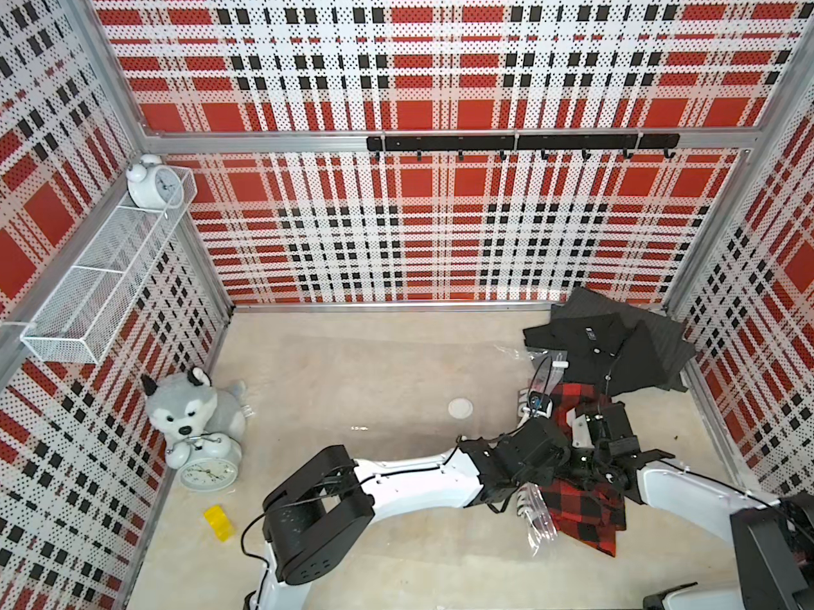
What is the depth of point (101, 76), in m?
0.807
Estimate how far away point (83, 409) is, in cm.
77.2
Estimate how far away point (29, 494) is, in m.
0.665
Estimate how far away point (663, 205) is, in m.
1.058
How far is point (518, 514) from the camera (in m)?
0.864
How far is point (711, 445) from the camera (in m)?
0.994
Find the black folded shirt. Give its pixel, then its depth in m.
(612, 345), 1.112 m
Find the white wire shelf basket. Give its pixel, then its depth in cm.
(77, 322), 69.6 cm
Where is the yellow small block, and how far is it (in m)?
(221, 526), 0.840 m
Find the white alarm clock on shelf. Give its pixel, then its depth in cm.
(154, 184), 81.0 cm
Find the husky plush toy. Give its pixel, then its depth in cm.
(186, 405), 82.4 cm
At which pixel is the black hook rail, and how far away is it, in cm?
(626, 142), 89.9 cm
